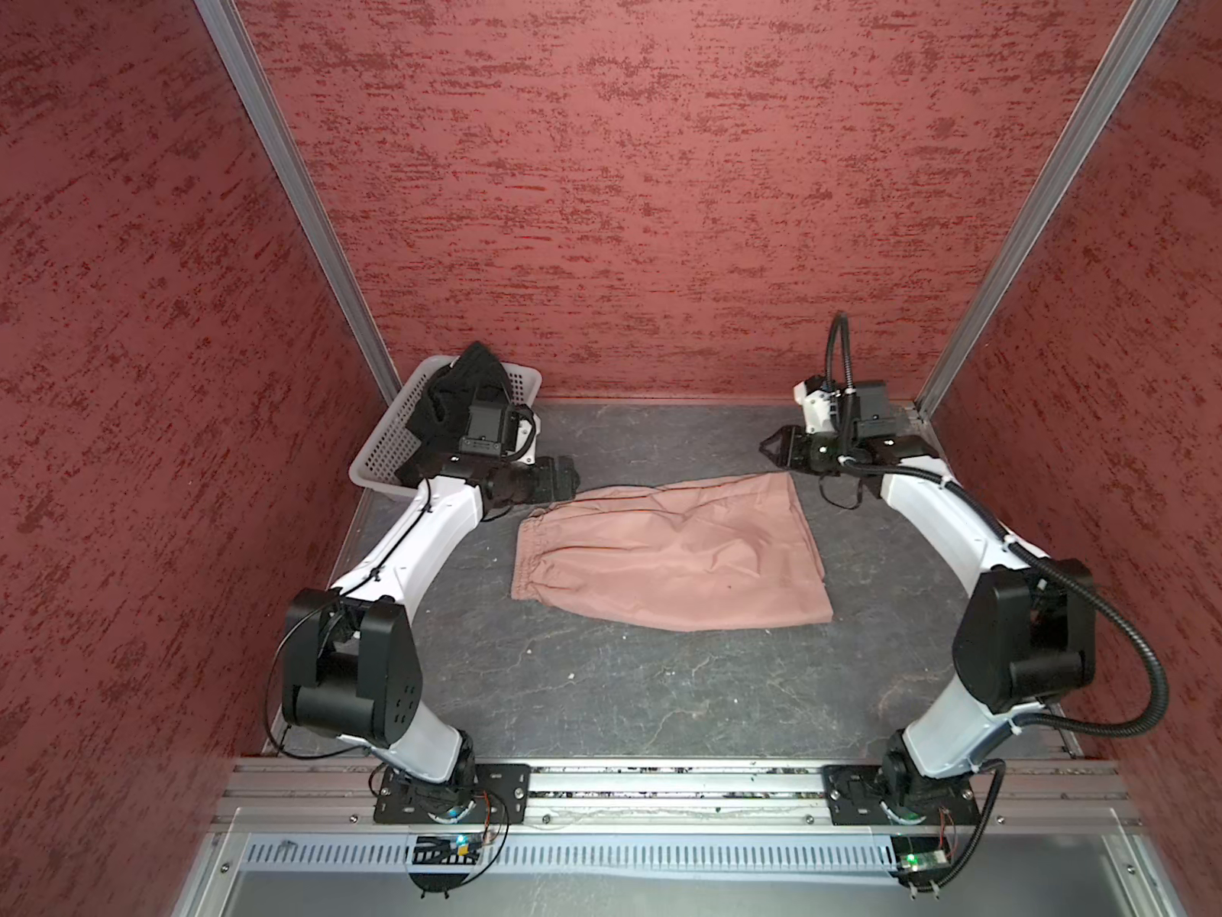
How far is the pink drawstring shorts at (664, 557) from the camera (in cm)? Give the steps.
Edge pixels: (514, 567), (813, 547)
Actual span ≈ 52.4 cm
Span in the image = √((813 - 514)² + (567 - 547)²) = 300 px
Focal length ≈ 550 px
Distance from the camera = focal length · actual span / span in the image = 550 · 52.4 / 300 = 96.1 cm
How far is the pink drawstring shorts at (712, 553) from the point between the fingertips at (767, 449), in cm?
20.0
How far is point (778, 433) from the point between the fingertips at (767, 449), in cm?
7.3
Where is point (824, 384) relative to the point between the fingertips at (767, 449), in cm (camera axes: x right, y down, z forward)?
6.4, -9.5, -9.0
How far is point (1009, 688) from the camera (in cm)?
47.5
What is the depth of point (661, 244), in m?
0.97
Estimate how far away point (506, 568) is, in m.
0.97
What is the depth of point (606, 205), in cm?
91.3
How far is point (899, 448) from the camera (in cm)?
65.2
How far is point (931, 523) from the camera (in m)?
0.57
